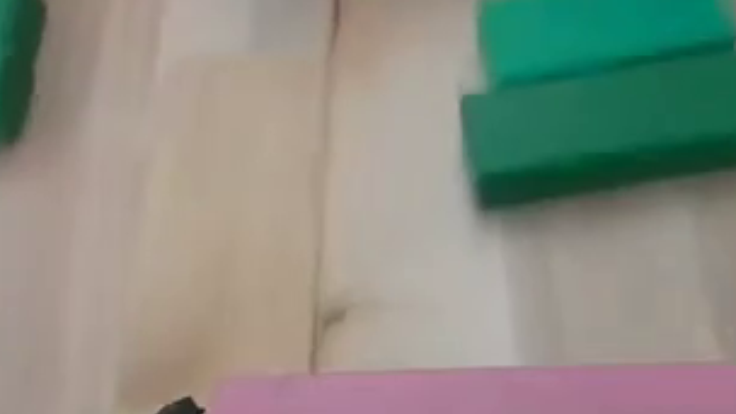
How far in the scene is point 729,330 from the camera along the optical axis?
16.3 centimetres

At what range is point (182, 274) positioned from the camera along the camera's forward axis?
0.633 ft

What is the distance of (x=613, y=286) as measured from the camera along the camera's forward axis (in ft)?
0.57

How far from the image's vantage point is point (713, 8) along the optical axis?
0.19m

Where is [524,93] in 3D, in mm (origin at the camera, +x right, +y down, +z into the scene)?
(37, -27, 189)

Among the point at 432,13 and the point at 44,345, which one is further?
the point at 432,13

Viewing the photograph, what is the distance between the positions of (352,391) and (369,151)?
108 mm

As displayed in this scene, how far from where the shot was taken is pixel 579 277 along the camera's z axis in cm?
17.5

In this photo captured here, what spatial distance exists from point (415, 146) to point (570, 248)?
0.157 ft

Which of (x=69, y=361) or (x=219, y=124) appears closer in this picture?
(x=69, y=361)

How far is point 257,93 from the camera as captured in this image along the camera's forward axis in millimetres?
219

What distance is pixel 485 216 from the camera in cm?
18.8

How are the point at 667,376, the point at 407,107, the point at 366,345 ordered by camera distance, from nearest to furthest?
the point at 667,376 < the point at 366,345 < the point at 407,107

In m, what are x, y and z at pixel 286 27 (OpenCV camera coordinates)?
(-0.022, -0.049, 0.229)

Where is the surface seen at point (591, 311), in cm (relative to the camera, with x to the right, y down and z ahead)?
(5.0, 2.3, 17.1)

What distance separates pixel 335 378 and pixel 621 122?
108 millimetres

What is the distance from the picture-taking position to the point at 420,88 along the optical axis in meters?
0.21

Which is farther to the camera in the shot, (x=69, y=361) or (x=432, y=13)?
(x=432, y=13)

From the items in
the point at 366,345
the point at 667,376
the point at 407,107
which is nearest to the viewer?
the point at 667,376

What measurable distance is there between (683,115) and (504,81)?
0.04 meters

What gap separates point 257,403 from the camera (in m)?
0.10

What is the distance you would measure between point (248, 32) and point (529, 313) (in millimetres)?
116

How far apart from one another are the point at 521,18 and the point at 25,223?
136 millimetres
